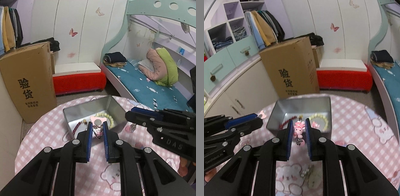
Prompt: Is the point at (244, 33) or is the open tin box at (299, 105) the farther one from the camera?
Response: The farther one is the point at (244, 33).

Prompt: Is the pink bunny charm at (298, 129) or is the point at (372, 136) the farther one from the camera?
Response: The farther one is the point at (372, 136).

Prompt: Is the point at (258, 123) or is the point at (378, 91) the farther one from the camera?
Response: The farther one is the point at (378, 91).

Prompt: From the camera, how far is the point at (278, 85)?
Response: 104.2 cm or so.

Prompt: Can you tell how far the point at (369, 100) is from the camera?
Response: About 104.1 cm from the camera.

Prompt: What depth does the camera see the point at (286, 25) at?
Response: Looks like 105.3 cm.

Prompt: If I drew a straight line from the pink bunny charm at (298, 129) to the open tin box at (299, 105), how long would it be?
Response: That's roughly 13.8 cm.

